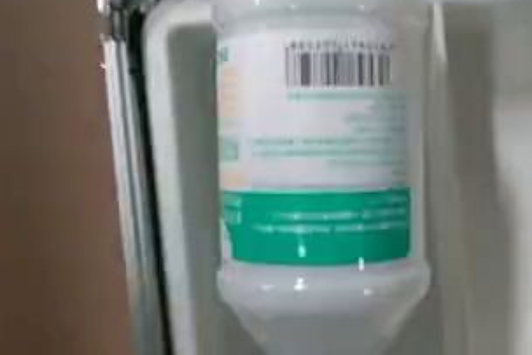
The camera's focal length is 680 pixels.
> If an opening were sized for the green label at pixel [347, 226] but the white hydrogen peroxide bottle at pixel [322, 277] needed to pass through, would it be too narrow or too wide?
too narrow
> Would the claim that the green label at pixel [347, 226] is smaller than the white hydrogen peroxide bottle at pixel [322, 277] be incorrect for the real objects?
no
